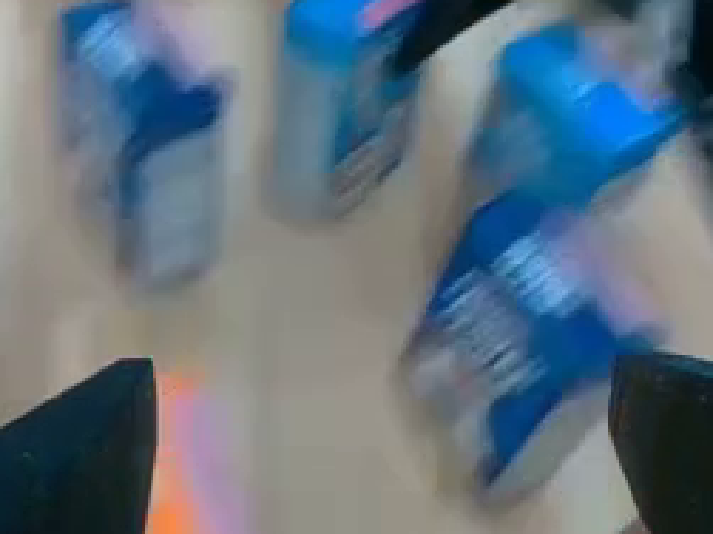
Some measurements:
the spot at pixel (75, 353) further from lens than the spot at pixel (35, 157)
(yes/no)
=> No
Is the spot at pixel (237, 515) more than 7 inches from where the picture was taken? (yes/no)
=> Yes
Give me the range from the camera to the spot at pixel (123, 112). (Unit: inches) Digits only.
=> 13.9
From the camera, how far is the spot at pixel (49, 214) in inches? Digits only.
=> 18.4
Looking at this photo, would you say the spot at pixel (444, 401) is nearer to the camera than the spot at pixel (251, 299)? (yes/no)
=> Yes
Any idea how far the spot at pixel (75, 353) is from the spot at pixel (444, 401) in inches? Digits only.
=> 6.7
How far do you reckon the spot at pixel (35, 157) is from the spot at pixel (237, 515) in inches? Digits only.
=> 11.4
